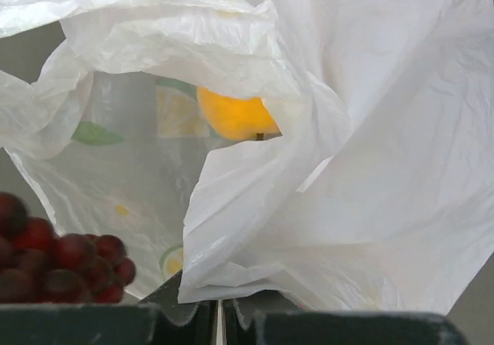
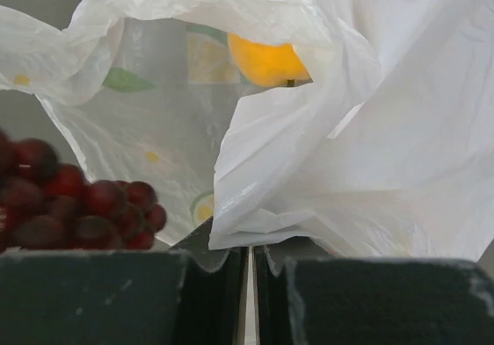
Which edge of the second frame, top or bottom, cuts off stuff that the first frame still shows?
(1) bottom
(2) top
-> 2
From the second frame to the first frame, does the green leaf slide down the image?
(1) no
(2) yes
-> 2
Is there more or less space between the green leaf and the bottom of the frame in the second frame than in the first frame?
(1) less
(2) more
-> 2
